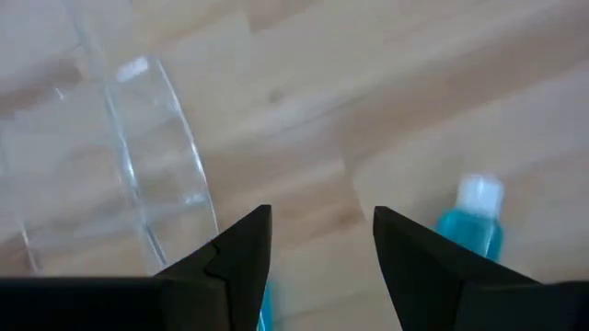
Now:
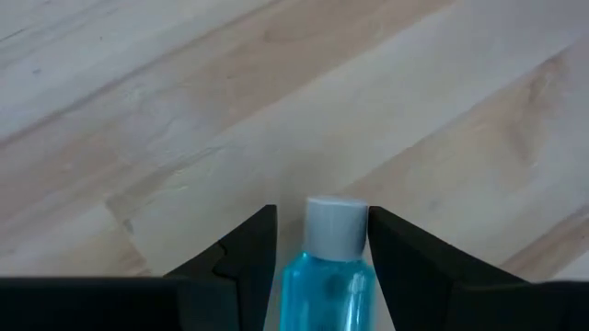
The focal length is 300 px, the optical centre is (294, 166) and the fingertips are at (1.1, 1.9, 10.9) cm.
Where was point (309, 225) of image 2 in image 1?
[462, 193]
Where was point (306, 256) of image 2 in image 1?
[455, 211]
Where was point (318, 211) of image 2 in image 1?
[470, 187]
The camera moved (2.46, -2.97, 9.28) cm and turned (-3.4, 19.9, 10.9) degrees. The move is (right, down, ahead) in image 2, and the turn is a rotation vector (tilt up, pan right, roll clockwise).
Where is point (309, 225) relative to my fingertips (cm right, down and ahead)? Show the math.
In image 1: (462, 193)
Lens distortion: small
Corrected for the turn = (462, 193) rotated by (3.4, -19.9, -10.9) degrees = (344, 154)
Disparity in y = 154 − 225 = -71 px
Pixels from centre = 154 − 166 = -12 px
Depth = (focal length × move down − pixels from centre × move ahead) / disparity = (300 × (-2.97) − (-12) × 9.28) / (-71) = (-891 − (-111.36)) / (-71) = -779.64 / (-71) = 11.0 cm
Right of the camera = (x − centre x) × depth / focal length = (309 − 294) × 11.0 / 300 = 0.6 cm
Down from the camera = (y − centre y) × depth / focal length = (225 − 166) × 11.0 / 300 = 2.2 cm
Offset = (right, down, depth) − fingertips = (0.6, 2.2, 11.0) − (1.1, 1.9, 10.9) = (-0.5, 0.3, 0.1) cm
Would closing now pinch that exact spot? yes
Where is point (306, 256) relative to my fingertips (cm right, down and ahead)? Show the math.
In image 1: (455, 211)
Lens distortion: small
Corrected for the turn = (455, 211) rotated by (3.4, -19.9, -10.9) degrees = (341, 171)
Disparity in y = 171 − 256 = -85 px
Pixels from centre = 171 − 166 = 5 px
Depth = (focal length × move down − pixels from centre × move ahead) / disparity = (300 × (-2.97) − 5 × 9.28) / (-85) = (-891 − 46.4) / (-85) = -937.4 / (-85) = 11.0 cm
Right of the camera = (x − centre x) × depth / focal length = (306 − 294) × 11.0 / 300 = 0.4 cm
Down from the camera = (y − centre y) × depth / focal length = (256 − 166) × 11.0 / 300 = 3.3 cm
Offset = (right, down, depth) − fingertips = (0.4, 3.3, 11.0) − (1.1, 1.9, 10.9) = (-0.7, 1.4, 0.1) cm
Would closing now pinch that exact spot? maybe
